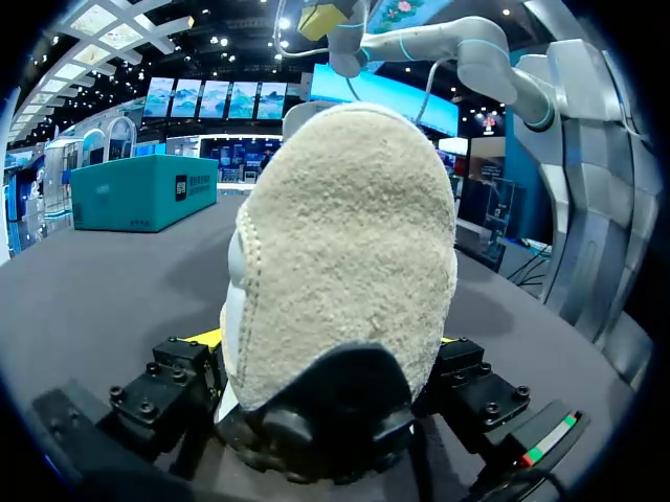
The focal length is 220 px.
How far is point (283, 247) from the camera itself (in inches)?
2.02

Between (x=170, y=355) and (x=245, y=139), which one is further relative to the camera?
(x=245, y=139)

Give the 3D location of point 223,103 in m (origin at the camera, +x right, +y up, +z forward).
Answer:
(-2.580, 3.634, 4.120)

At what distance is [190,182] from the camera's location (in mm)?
418

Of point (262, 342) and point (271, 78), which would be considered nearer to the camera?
point (262, 342)

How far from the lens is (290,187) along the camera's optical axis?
5.2cm

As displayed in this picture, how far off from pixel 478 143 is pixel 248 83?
5.231 meters

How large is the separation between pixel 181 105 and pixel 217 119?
4.126 feet

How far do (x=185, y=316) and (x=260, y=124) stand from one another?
5.577 meters

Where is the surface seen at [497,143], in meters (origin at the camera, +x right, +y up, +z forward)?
(2.499, 1.574, 2.265)

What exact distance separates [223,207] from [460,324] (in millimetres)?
609

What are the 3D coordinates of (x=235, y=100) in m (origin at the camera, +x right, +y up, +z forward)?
(-2.285, 3.666, 4.171)

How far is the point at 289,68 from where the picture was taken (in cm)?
402.0

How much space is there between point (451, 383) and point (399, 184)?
66mm

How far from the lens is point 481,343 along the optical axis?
0.144 metres

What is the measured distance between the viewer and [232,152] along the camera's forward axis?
15.108 ft

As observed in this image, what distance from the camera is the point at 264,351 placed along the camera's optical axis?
48mm

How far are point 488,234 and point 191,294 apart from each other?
2.779 meters

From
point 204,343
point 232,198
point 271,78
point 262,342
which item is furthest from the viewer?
point 271,78

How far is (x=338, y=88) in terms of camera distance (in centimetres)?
183.4

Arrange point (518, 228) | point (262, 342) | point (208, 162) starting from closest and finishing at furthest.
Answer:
point (262, 342)
point (208, 162)
point (518, 228)

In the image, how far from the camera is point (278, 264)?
0.051 metres

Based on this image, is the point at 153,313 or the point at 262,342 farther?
the point at 153,313
